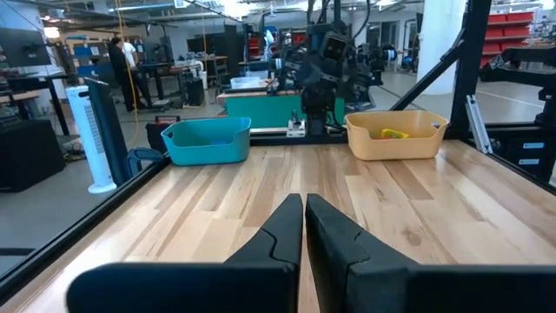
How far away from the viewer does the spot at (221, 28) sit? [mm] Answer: Around 4253 millimeters
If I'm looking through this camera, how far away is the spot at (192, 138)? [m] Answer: Around 0.784 meters
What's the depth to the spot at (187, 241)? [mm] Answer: Around 397 millimeters
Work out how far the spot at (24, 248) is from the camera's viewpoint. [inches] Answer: Around 71.9 inches
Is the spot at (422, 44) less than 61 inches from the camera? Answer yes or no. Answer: No
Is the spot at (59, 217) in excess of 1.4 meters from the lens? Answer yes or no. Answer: Yes
